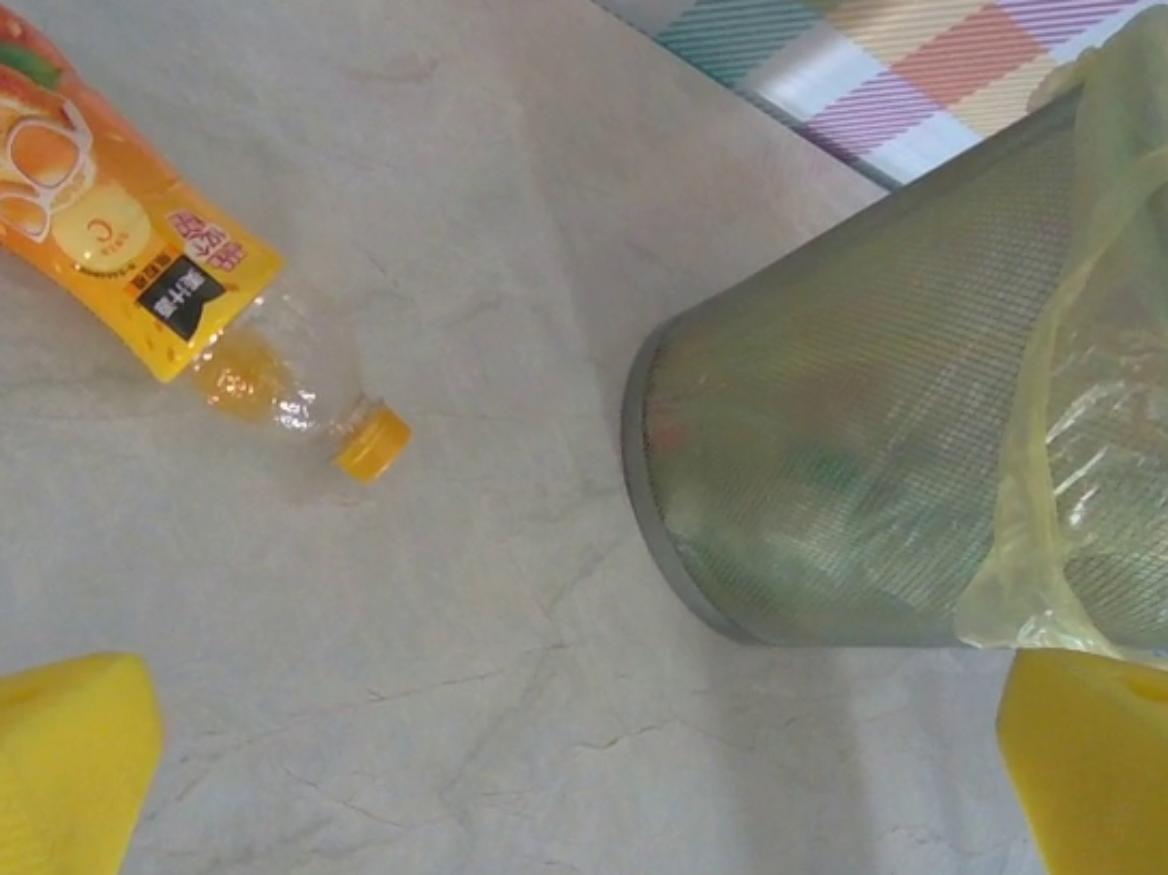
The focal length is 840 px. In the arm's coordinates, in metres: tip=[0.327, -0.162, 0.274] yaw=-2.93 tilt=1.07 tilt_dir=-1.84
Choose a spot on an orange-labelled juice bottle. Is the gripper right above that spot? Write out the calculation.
Orange-labelled juice bottle: at (9, 138)
Where the gripper would land: (62, 746)
Error right in the image ≈ -0.066 m
Error up in the image ≈ 0.171 m
Image right, in the arm's axes = (cos(yaw), sin(yaw)) = (cos(-2.93), sin(-2.93)) = (-0.978, -0.210)
Image up, in the arm's axes = (-sin(yaw), cos(yaw)) = (0.210, -0.978)
Move = error right × image right + error up × image up = -0.066 × (-0.978, -0.210) + 0.171 × (0.210, -0.978) = (0.100, -0.153) m
New position = tip + move = (0.327, -0.162) + (0.100, -0.153) = (0.427, -0.315) m
Distance to move = √(0.100² + (-0.153)²) = 0.183 m
Lined up (within 0.02 m)? 0.183 ≥ 0.02, so no
